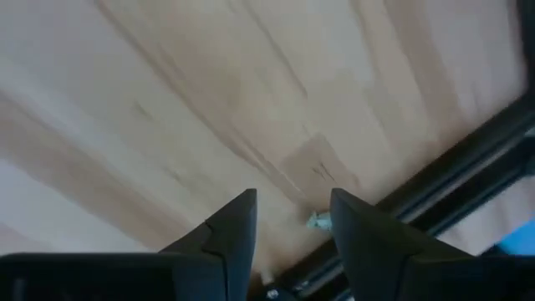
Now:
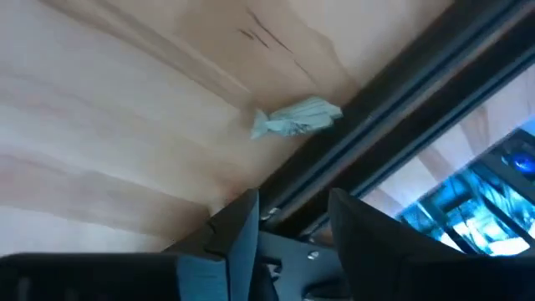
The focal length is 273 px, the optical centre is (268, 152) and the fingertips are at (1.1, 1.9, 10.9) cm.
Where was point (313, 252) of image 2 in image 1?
out of view
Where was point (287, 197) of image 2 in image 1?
[316, 274]
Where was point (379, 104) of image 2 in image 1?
[390, 213]
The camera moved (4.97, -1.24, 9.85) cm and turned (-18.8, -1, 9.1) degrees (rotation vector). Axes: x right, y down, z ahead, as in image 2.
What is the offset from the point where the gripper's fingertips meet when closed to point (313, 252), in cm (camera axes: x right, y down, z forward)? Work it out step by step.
Match in image 1: out of view, so can't triangulate
Estimated depth ~ 24.1 cm
Right of the camera ~ 4.0 cm
Down from the camera ~ 9.0 cm
Offset = (right, down, depth) - fingertips = (4.0, 9.0, 24.1) - (1.1, 1.9, 10.9) = (2.9, 7.1, 13.2) cm
Is that point where the fingertips would close? no
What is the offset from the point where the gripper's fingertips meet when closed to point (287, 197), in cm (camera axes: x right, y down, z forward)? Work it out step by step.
Match in image 1: (316, 274)
Lens distortion: small
Without the rotation = (316, 274) rotated by (18.8, 1, -9.1) degrees = (327, 169)
Parallax in x = 327 - 287 = 40 px
Pixels from centre = 327 - 268 = 59 px
Depth = (focal length * move right - pixels from centre * move ahead) / parallax = (273 * 4.97 - 59 * 9.85) / 40 = (1356.81 - 581.15) / 40 = 775.66 / 40 = 19.4 cm
Right of the camera = (x - centre x) * depth / focal length = (287 - 268) * 19.4 / 273 = 1.4 cm
Down from the camera = (y - centre y) * depth / focal length = (197 - 152) * 19.4 / 273 = 3.2 cm
Offset = (right, down, depth) - fingertips = (1.4, 3.2, 19.4) - (1.1, 1.9, 10.9) = (0.3, 1.3, 8.5) cm
Is that point where the fingertips would close? no
